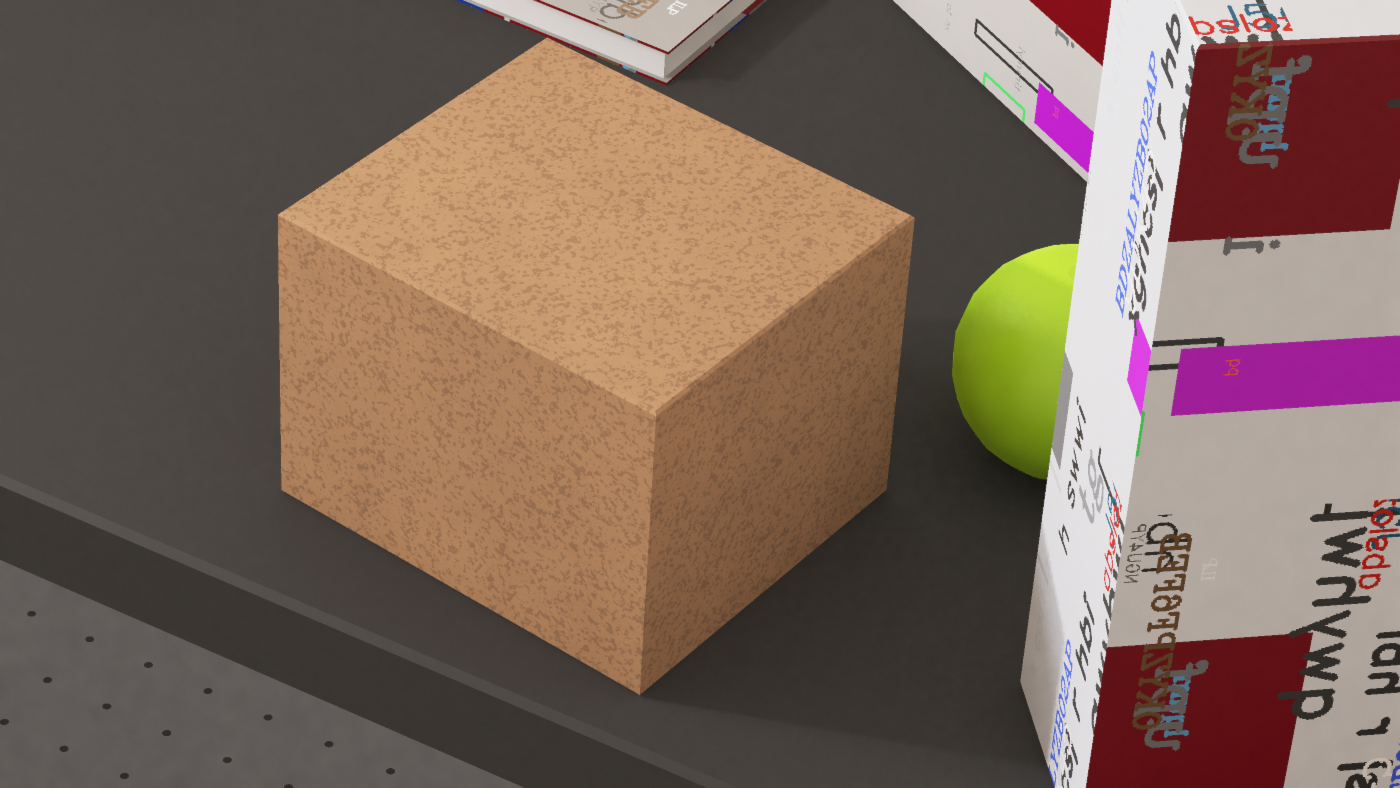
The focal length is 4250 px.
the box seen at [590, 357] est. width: 16.6 cm.
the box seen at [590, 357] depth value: 99.6 cm.
